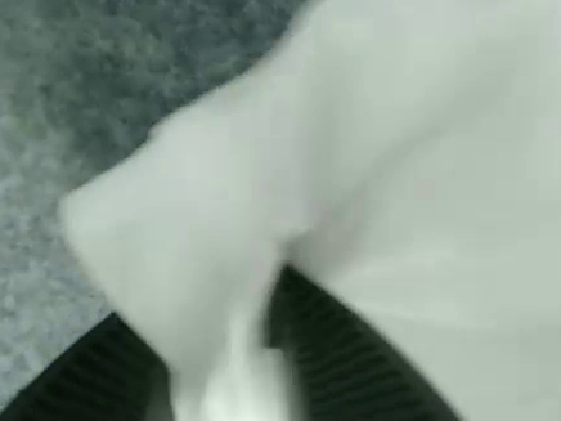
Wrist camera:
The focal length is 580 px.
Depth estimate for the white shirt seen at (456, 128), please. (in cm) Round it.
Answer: ~10 cm
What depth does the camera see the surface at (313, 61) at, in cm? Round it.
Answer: ~10 cm
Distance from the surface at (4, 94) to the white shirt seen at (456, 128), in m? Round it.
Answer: ~0.08 m
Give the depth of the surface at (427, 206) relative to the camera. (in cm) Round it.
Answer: ~11 cm
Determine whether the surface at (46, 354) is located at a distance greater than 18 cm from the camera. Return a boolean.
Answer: false
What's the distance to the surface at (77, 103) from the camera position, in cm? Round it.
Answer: ~10 cm
